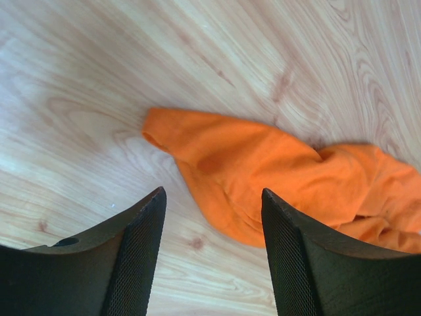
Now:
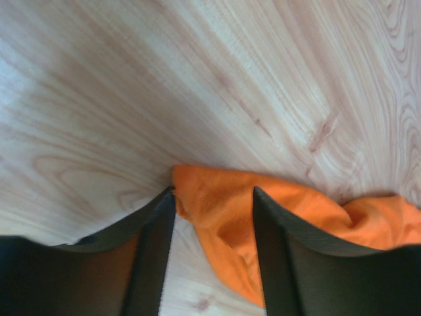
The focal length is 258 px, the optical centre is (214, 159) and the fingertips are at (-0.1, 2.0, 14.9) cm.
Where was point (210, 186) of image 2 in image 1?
[184, 125]
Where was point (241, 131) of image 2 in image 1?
[207, 82]
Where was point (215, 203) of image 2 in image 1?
[190, 139]
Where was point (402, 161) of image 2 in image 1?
[369, 115]
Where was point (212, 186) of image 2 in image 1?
[186, 125]
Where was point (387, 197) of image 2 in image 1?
[360, 146]
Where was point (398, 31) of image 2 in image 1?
out of view
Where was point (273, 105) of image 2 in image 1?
[231, 59]
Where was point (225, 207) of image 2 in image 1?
[200, 142]
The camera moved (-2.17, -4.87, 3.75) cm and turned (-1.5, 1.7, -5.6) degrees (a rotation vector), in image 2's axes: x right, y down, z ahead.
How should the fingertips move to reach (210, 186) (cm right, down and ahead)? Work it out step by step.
Match in image 1: (184, 125)
Lens distortion: small
With the camera's turn undone = (184, 125) rotated by (1.5, -1.7, 5.6) degrees = (180, 115)
Shift in y = 115 - 186 = -71 px
Pixels from centre = 115 - 159 = -44 px
Depth = (focal length · move down - pixels from centre · move ahead) / shift = (258 · (-4.87) - (-44) · 3.75) / (-71) = (-1256.46 - (-165)) / (-71) = -1091.46 / (-71) = 15.4 cm
Right of the camera = (x - centre x) · depth / focal length = (210 - 214) · 15.4 / 258 = -0.2 cm
Down from the camera = (y - centre y) · depth / focal length = (186 - 159) · 15.4 / 258 = 1.6 cm
From the fingertips = (right, down, depth) - fingertips = (-0.2, 1.6, 15.4) - (-0.1, 2.0, 14.9) = (-0.1, -0.4, 0.5) cm
If I closed now, would that point be between the fingertips? maybe
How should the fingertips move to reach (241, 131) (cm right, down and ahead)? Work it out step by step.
Match in image 1: (207, 82)
Lens distortion: small
With the camera's turn undone = (207, 82) rotated by (1.5, -1.7, 5.6) degrees = (207, 74)
Shift in y = 74 - 131 = -57 px
Pixels from centre = 74 - 159 = -85 px
Depth = (focal length · move down - pixels from centre · move ahead) / shift = (258 · (-4.87) - (-85) · 3.75) / (-57) = (-1256.46 - (-318.75)) / (-57) = -937.71 / (-57) = 16.5 cm
Right of the camera = (x - centre x) · depth / focal length = (241 - 214) · 16.5 / 258 = 1.7 cm
Down from the camera = (y - centre y) · depth / focal length = (131 - 159) · 16.5 / 258 = -1.8 cm
From the fingertips = (right, down, depth) - fingertips = (1.7, -1.8, 16.5) - (-0.1, 2.0, 14.9) = (1.8, -3.8, 1.6) cm
If I closed now, would that point be between the fingertips? no
